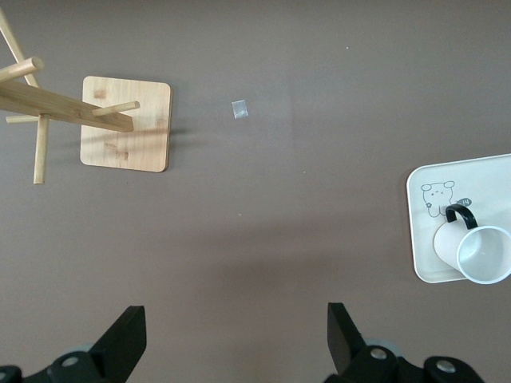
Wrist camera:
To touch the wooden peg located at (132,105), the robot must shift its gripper 16cm left, 16cm up and 27cm forward.
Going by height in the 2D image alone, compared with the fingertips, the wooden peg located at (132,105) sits higher.
